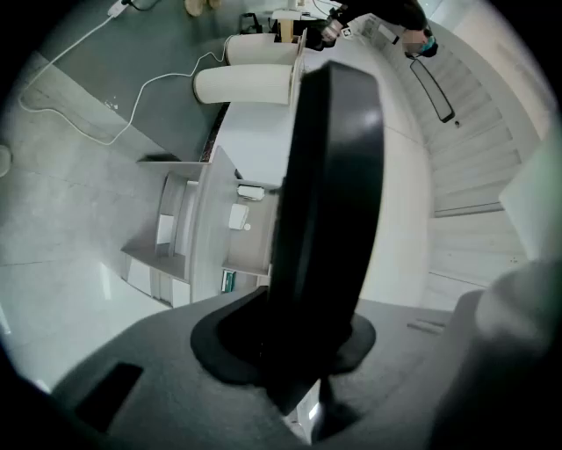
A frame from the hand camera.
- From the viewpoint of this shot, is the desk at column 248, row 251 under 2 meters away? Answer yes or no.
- Yes
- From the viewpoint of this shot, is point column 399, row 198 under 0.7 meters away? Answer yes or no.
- No
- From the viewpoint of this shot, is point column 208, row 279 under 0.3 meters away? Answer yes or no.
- No
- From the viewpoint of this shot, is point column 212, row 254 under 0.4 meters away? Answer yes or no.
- No
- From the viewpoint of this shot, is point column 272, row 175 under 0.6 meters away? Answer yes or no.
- No
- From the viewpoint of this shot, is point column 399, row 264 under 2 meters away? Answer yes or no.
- Yes
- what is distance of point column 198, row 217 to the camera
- Roughly 0.535 meters
